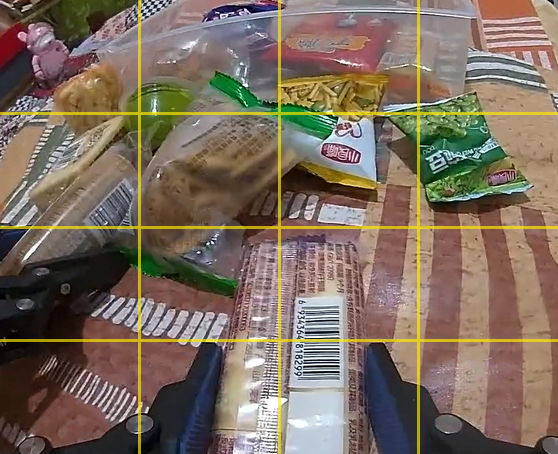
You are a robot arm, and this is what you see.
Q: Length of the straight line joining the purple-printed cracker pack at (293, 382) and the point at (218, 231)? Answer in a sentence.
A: The point at (218, 231) lies at a distance from the purple-printed cracker pack at (293, 382) of about 70 millimeters.
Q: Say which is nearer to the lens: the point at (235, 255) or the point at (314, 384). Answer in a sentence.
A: Comparing the point at (235, 255) with the point at (314, 384), the nearer to the camera is the point at (314, 384).
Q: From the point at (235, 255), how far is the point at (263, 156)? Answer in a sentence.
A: Between the point at (235, 255) and the point at (263, 156), the distance is 41 millimeters.
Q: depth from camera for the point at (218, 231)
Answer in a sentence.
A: The point at (218, 231) appears at a camera distance of 144 millimeters.
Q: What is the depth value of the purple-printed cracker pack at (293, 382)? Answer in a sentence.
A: The purple-printed cracker pack at (293, 382) lies at roughly 94 millimeters from the camera.
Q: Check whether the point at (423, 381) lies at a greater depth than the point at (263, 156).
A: Nope
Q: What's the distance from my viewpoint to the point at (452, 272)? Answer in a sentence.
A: The point at (452, 272) lies at roughly 134 millimeters from the camera.
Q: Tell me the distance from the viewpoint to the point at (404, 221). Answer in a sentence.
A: From the lens, the point at (404, 221) is about 158 millimeters away.
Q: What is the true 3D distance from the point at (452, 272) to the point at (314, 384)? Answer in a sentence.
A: A string stretched from the point at (452, 272) to the point at (314, 384) would measure 77 millimeters.
